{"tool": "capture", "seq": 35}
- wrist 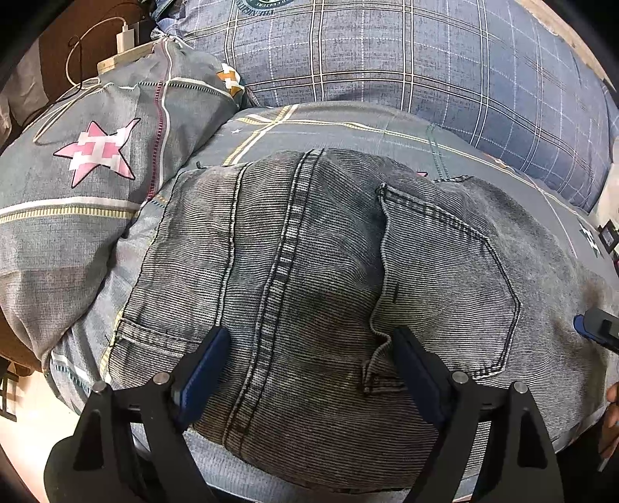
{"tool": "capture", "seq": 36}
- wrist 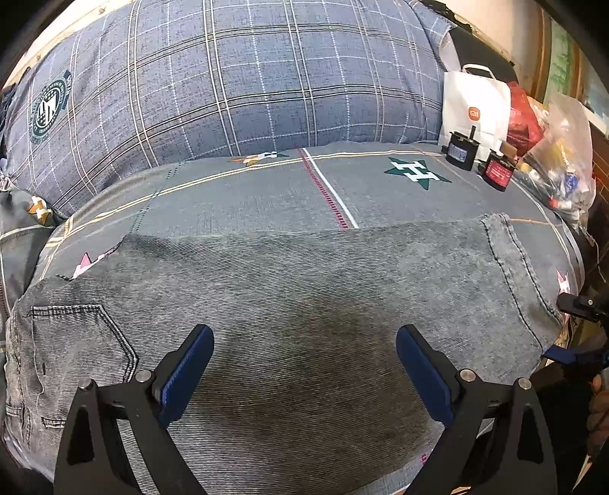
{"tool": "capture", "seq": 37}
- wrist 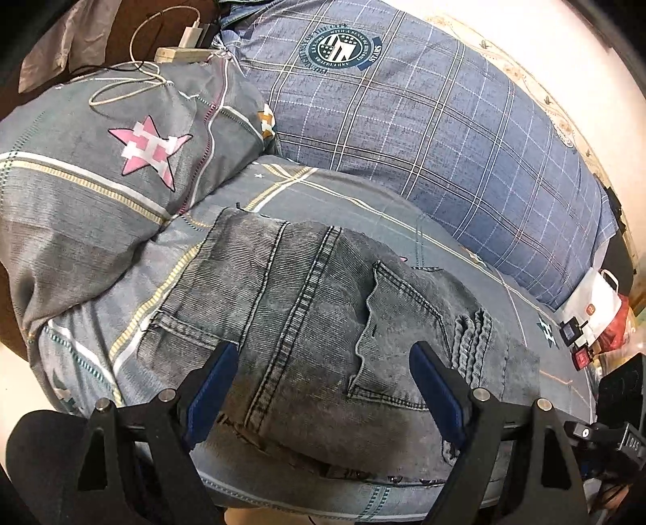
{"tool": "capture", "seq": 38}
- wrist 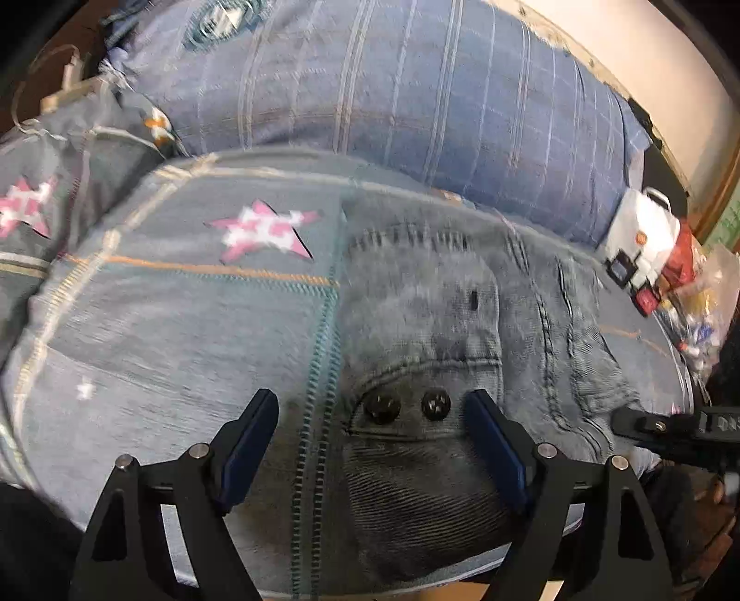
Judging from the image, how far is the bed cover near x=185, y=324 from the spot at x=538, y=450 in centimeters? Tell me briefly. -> That's roughly 19.2 cm.
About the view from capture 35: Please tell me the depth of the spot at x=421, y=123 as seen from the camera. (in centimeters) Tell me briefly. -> 31.4 cm from the camera.
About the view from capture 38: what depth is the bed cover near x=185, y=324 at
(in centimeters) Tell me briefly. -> 15.3 cm or so.
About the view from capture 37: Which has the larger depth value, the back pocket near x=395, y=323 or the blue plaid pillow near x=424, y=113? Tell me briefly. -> Looks like the blue plaid pillow.
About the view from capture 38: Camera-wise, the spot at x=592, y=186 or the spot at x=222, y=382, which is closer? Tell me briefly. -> The spot at x=222, y=382, it seems.
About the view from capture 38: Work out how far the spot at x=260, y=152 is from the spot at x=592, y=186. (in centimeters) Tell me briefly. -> Around 68.1 cm, point to point.
